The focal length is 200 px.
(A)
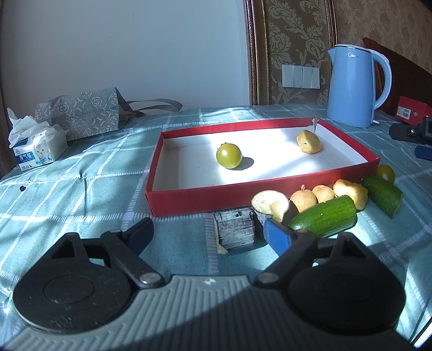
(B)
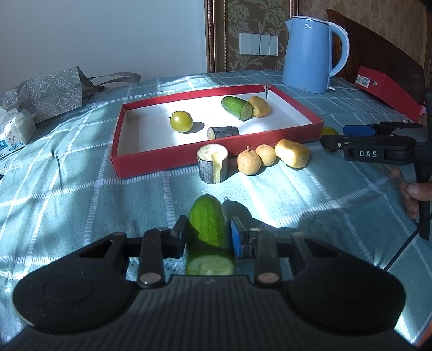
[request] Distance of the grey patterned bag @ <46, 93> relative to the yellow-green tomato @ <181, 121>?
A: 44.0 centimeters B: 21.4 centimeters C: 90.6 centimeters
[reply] A
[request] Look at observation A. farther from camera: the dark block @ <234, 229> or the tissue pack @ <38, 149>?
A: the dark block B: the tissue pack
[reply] B
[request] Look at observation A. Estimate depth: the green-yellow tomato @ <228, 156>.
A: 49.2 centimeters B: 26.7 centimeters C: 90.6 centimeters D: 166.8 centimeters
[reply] B
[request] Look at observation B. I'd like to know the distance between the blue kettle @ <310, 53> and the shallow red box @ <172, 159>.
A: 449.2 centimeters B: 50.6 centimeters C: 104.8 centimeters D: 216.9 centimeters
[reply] B
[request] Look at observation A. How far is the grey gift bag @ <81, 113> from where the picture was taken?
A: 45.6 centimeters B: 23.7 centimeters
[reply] A
